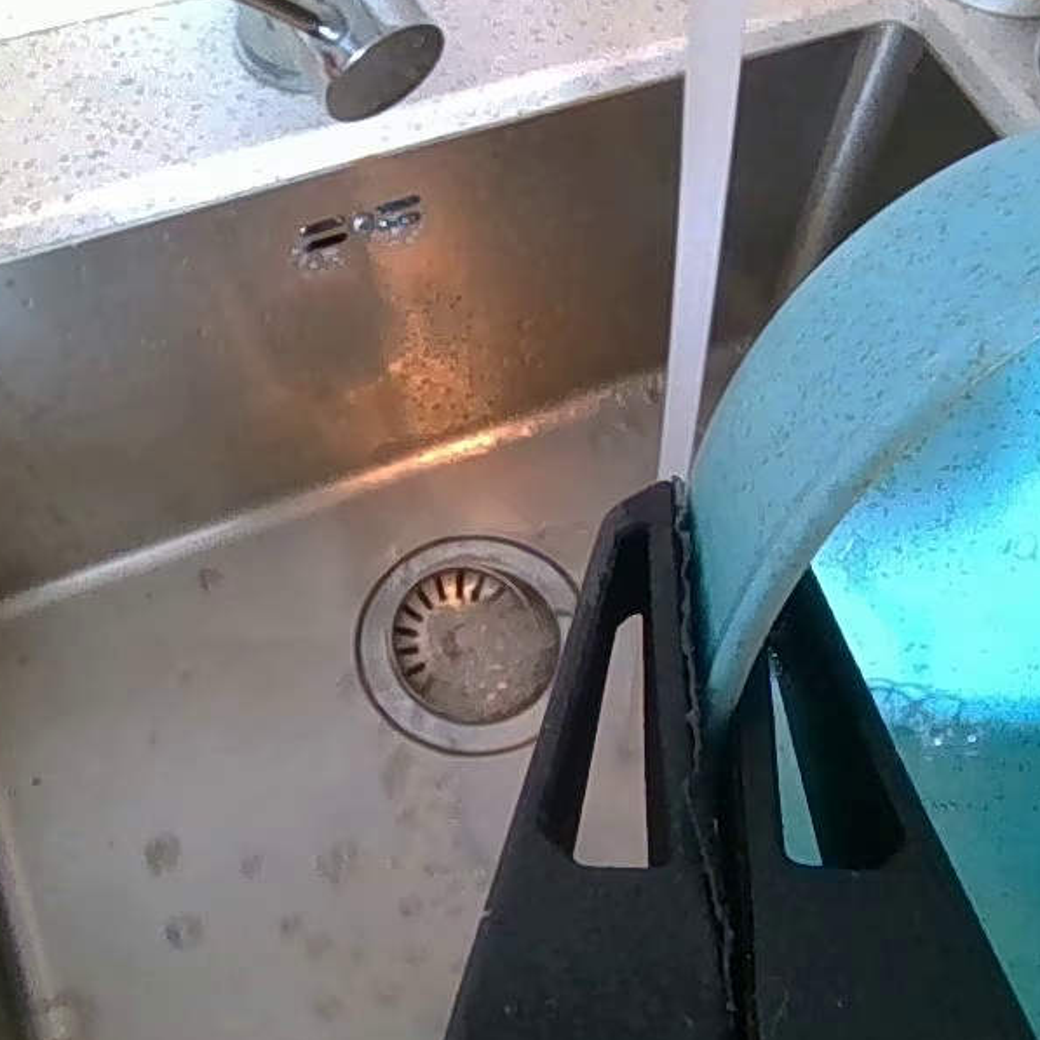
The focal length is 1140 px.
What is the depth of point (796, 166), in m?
0.538
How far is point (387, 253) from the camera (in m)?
0.472
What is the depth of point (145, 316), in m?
0.445
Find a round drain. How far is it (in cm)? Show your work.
Location: (469, 608)
Endpoints: (428, 745), (488, 539)
Apparent span = √((488 - 428)² + (745 - 539)²) = 215 px
Physical span ≈ 11.2 cm
Depth = focal length · physical span / apparent span = 1140 · 11.2 / 215 = 59.4 cm
